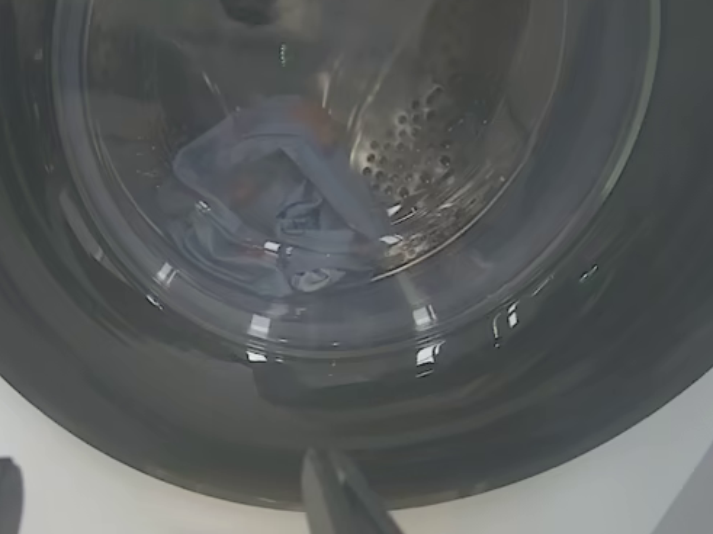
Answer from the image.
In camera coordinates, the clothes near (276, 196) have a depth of 0.51 m.
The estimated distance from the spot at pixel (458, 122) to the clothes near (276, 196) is 0.12 m.
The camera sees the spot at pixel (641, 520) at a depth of 0.55 m.
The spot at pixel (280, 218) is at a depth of 0.51 m.
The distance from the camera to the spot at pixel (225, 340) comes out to 0.44 m.
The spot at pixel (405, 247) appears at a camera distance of 0.52 m.
